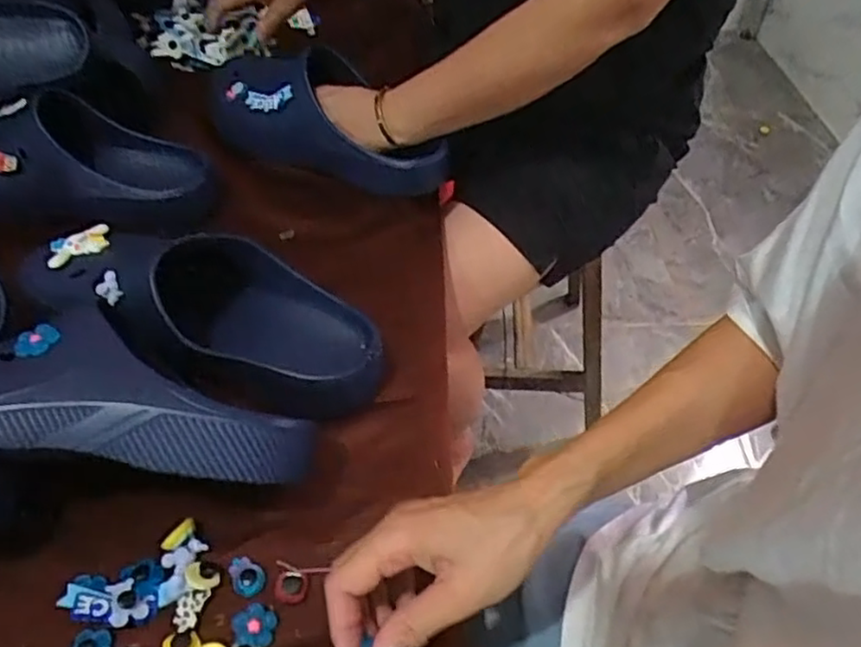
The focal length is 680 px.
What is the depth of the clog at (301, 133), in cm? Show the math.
Opposite edges: (211, 80), (447, 149)
True size ≈ 24.8 cm
Size in pixels = √((447 − 211)² + (149 − 80)²) = 246 px
Depth = focal length × true size / size in pixels = 680 × 24.8 / 246 = 68.6 cm
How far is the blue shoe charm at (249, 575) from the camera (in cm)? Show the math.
Opposite edges: (246, 556), (247, 598)
True size ≈ 2.6 cm
Size in pixels = √((247 − 246)² + (598 − 556)²) = 42 px
Depth = focal length × true size / size in pixels = 680 × 2.6 / 42 = 42.1 cm
